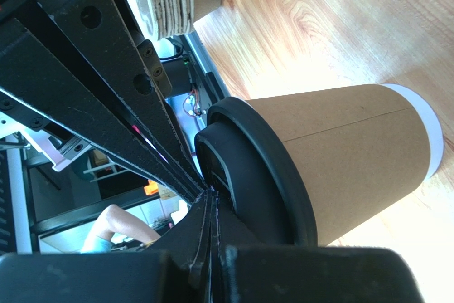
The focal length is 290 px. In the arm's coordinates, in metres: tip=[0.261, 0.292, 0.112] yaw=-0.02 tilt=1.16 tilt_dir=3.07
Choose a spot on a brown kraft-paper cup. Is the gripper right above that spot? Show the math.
Brown kraft-paper cup: at (351, 132)
Where the gripper would land: (377, 135)
Gap right in the picture ≈ 0.019 m (as if seen from straight overhead; perspective puts the point's pixel left of the landing spot)
Gap up in the picture ≈ 0.037 m
Picture right, in the arm's axes = (cos(yaw), sin(yaw)) = (cos(-0.02), sin(-0.02)) = (1.000, -0.020)
Picture up, in the arm's axes = (-sin(yaw), cos(yaw)) = (0.020, 1.000)
Move = gap right * picture right + gap up * picture up = 0.019 * (1.000, -0.020) + 0.037 * (0.020, 1.000) = (0.020, 0.037) m
Target = tip + move = (0.261, 0.292) + (0.020, 0.037) = (0.281, 0.329) m
Length of the move = sqrt(0.020^2 + 0.037^2) = 0.042 m
Lined up (within 0.02 m)? 0.042 >= 0.02, so no
